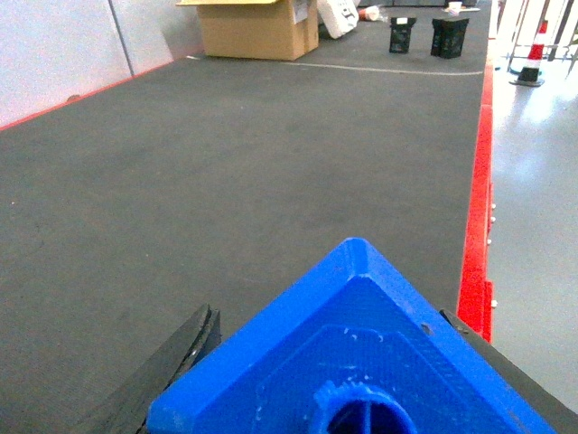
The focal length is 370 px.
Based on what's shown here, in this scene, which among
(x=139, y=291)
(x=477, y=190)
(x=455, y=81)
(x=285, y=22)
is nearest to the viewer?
(x=139, y=291)

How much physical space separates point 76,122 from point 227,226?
2.524ft

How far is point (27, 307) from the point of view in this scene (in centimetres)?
49.5

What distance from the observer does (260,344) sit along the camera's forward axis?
62 millimetres

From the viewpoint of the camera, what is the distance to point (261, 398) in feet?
0.198

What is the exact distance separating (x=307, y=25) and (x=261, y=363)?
173.3cm

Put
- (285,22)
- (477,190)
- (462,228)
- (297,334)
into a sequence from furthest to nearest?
(285,22) → (477,190) → (462,228) → (297,334)

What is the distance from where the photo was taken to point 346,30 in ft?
6.019

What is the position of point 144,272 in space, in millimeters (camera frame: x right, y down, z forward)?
(-222, 69, 538)

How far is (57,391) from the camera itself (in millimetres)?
393

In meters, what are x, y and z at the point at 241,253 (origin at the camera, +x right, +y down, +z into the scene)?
(-0.082, 0.042, 0.560)

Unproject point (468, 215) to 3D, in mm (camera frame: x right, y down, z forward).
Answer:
(295, -18, 615)

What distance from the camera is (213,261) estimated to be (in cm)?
54.8

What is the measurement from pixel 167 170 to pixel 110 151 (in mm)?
208

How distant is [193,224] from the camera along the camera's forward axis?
0.630 meters

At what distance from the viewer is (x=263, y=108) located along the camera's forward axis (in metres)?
1.081

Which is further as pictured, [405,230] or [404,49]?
[404,49]

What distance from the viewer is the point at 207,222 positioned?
0.633 m

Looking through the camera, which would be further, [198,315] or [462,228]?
[462,228]

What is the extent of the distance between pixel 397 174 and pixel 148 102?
87.8 centimetres

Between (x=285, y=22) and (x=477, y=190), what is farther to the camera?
(x=285, y=22)

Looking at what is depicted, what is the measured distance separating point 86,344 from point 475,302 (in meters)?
0.485

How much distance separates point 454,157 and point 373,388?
2.671 feet
